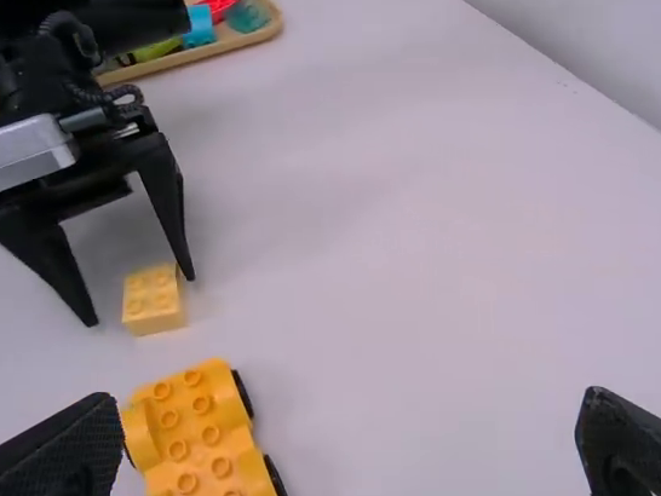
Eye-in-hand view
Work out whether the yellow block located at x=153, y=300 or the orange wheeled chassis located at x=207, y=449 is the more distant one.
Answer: The farther one is the yellow block.
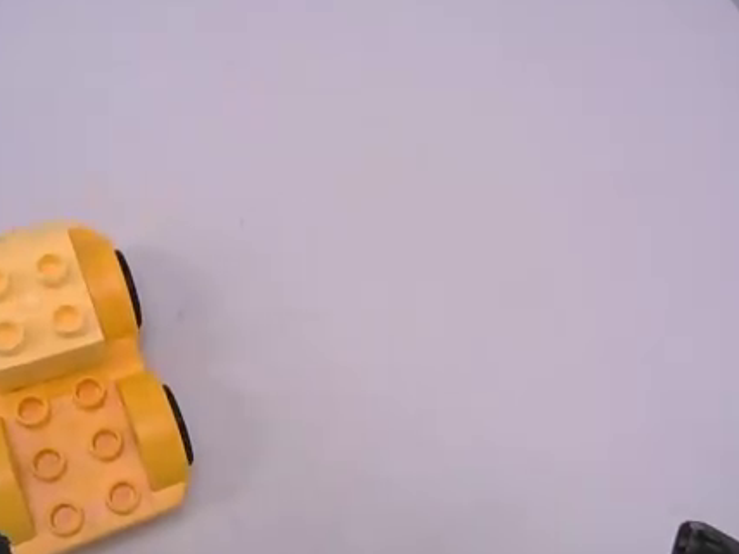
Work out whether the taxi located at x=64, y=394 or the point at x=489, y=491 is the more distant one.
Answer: The farther one is the point at x=489, y=491.
